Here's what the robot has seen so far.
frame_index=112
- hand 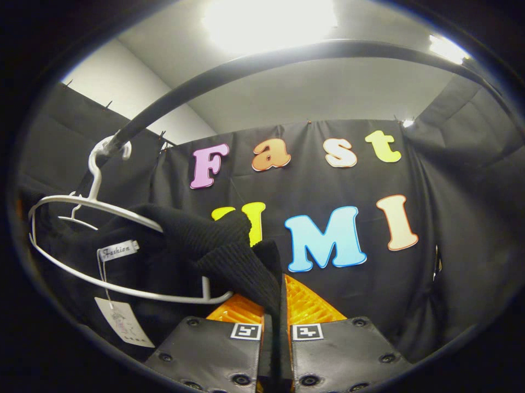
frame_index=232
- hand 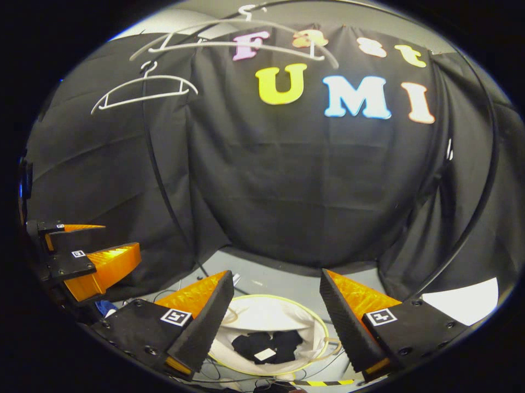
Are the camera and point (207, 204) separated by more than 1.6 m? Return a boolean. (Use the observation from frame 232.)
False
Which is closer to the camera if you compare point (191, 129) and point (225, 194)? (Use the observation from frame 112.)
Point (225, 194)
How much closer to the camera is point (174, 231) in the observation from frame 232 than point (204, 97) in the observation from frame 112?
1.026 m
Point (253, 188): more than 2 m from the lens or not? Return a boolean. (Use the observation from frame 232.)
False
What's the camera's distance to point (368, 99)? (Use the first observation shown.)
Roughly 1.836 m
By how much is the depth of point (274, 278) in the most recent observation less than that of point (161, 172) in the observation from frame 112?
0.160 m
